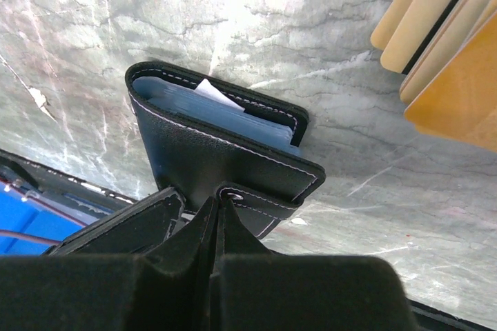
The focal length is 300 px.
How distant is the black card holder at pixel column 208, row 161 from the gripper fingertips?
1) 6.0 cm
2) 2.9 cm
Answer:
2
